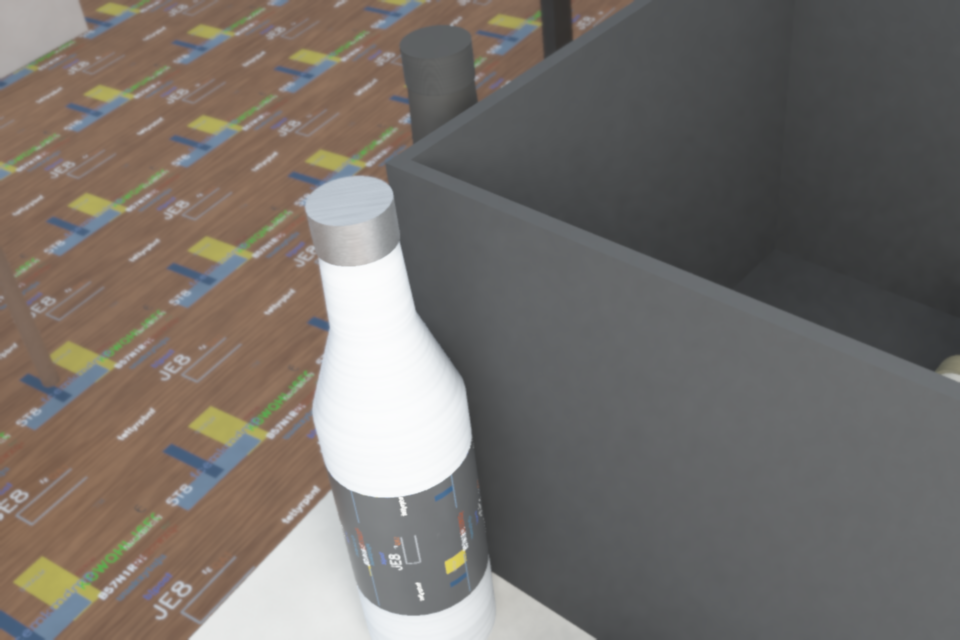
Input: How much is the distance from the bottle @ (395, 431) to the surface at (741, 167)? Reply in plain English.
Output: Roughly 0.31 m.
Input: Quick one: depth of the surface at (319, 95)? Reply in plain English.
Output: I'd estimate 2.53 m.
Input: What's the distance from my viewpoint to the bottle @ (395, 431)? Reply in plain English.
Output: Roughly 0.43 m.
Input: If I'm looking through this camera, how far away is the surface at (778, 300)? Reply in plain English.
Output: Approximately 0.68 m.
Input: Guess how far the surface at (144, 3) is from the lens. Reply in plain English.
Output: Approximately 3.00 m.
Input: Which is the far one, the surface at (84, 163) or the surface at (741, 167)? Reply in plain English.
Output: It's the surface at (84, 163).
Input: How far into the scene is the surface at (264, 484), counting from the camera? Reply in plain English.
Output: It's roughly 1.65 m from the lens.
